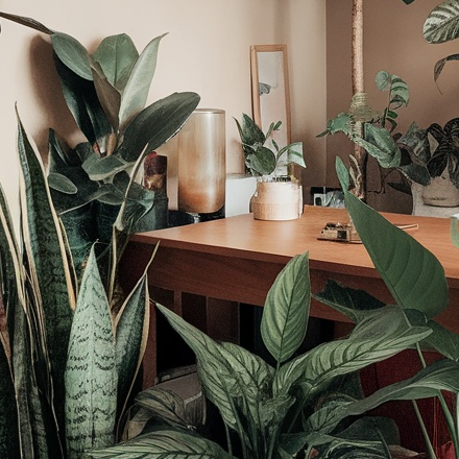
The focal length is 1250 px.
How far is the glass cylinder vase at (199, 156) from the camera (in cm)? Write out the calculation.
Endpoints: (201, 109), (201, 215)
True size ~ 32.5 cm
Apparent size = 215 - 109 = 106 px
Distance = focal length * true size / apparent size = 1250 * 32.5 / 106 = 383.3 cm
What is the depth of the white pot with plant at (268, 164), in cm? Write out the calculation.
Endpoints: (250, 117), (270, 221)
True size ~ 29.8 cm
Apparent size = sqrt((270 - 250)**2 + (221 - 117)**2) = 106 px
Distance = focal length * true size / apparent size = 1250 * 29.8 / 106 = 351.4 cm
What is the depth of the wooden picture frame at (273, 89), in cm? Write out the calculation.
Endpoints: (276, 44), (280, 146)
True size ~ 36.5 cm
Apparent size = sqrt((280 - 276)**2 + (146 - 44)**2) = 102 px
Distance = focal length * true size / apparent size = 1250 * 36.5 / 102 = 447.3 cm
